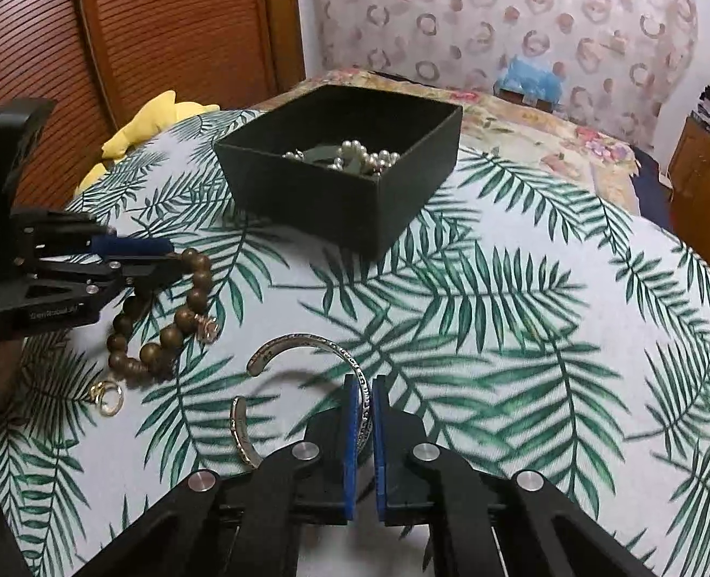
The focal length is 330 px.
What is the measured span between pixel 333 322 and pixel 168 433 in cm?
10.5

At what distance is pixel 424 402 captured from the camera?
14.0cm

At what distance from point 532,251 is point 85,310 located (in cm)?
26.0

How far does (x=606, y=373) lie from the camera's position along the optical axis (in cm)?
13.5

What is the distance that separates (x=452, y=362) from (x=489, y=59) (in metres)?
2.05

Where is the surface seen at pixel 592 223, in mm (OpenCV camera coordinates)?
(184, -53, 208)

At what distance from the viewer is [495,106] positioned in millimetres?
1061

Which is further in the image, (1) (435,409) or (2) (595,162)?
(2) (595,162)

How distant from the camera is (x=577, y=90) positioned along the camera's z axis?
1.32 meters

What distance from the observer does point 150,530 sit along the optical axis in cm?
4.6

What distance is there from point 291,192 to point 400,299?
0.09 m

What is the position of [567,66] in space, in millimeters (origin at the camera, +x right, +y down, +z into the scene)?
(1162, -1263, 1261)

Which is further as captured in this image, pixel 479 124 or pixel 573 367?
pixel 479 124

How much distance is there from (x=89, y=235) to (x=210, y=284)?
97 mm

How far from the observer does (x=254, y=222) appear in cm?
22.7

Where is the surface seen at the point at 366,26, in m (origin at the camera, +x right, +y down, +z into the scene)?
(0.061, -1.682, 1.638)

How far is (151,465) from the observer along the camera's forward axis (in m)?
0.13

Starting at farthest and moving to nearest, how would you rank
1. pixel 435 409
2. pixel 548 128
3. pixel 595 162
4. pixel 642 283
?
pixel 548 128
pixel 595 162
pixel 642 283
pixel 435 409

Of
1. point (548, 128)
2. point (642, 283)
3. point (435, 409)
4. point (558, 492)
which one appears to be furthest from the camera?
point (548, 128)

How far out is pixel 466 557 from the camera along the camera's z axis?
0.143 ft

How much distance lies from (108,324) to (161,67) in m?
1.01

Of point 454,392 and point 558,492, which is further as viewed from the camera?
point 454,392

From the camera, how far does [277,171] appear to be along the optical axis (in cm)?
18.0
